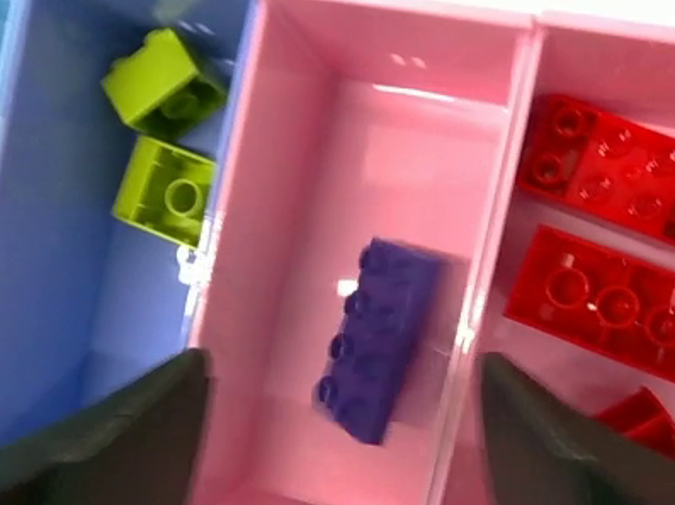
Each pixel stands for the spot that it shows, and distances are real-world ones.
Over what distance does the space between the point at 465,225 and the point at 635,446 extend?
0.504 ft

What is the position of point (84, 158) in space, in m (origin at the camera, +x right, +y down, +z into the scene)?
(-0.090, -0.033, 0.243)

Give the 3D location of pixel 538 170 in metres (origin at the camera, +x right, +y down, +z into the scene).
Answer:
(0.064, -0.026, 0.211)

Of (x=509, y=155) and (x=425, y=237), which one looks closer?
(x=509, y=155)

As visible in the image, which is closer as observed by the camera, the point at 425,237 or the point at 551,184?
the point at 551,184

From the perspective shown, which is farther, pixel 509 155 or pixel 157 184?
pixel 157 184

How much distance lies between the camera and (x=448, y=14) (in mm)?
169

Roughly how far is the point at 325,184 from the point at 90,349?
4.54 inches

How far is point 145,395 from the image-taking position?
0.370 feet

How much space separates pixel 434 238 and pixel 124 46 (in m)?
0.13

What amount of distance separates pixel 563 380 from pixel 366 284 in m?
0.08

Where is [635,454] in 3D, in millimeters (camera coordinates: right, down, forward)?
(39, 27, 85)

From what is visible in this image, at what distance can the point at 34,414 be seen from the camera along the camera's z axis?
24.4cm

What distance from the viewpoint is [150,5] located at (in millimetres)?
215

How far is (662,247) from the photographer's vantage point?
22.0 centimetres

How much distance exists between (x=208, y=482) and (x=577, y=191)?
0.495 ft

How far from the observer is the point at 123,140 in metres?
0.26

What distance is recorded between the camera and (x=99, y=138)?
0.814 feet

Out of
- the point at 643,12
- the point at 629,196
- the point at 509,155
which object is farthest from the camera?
the point at 643,12

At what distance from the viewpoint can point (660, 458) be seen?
0.09 metres

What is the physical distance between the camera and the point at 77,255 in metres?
0.25

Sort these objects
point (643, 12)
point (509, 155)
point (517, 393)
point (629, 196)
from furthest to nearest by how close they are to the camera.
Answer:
point (643, 12) → point (629, 196) → point (509, 155) → point (517, 393)

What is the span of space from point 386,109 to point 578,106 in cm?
7.0
